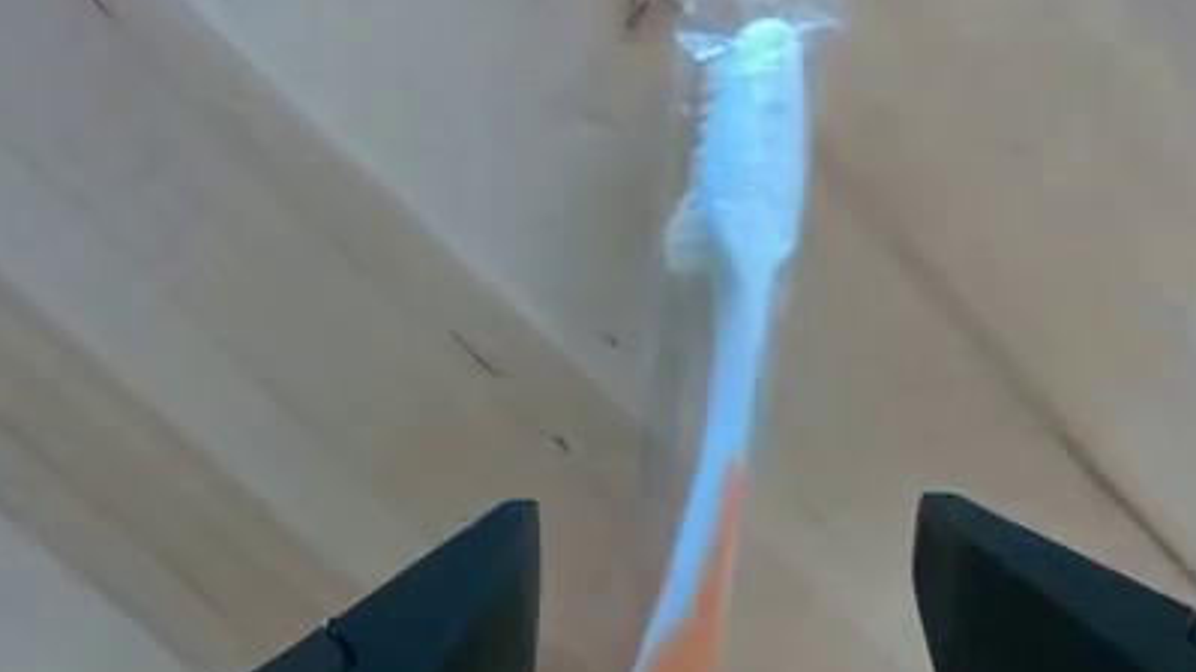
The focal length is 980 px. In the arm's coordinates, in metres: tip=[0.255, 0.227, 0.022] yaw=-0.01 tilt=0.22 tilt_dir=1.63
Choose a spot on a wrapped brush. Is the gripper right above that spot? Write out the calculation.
Wrapped brush: pixel (705, 451)
Spot straight below the gripper: (730, 473)
Error right in the image ≈ -0.003 m
Error up in the image ≈ 0.003 m
Image right, in the arm's axes = (cos(yaw), sin(yaw)) = (cos(-0.01), sin(-0.01)) = (1.000, -0.010)
Image up, in the arm's axes = (-sin(yaw), cos(yaw)) = (0.010, 1.000)
Move = error right * image right + error up * image up = -0.003 * (1.000, -0.010) + 0.003 * (0.010, 1.000) = (-0.003, 0.003) m
Goal = tip + move = (0.255, 0.227) + (-0.003, 0.003) = (0.252, 0.230) m
Length of the move = sqrt((-0.003)^2 + 0.003^2) = 0.004 m
Lined up (within 0.02 m)? 0.004 < 0.02, so yes
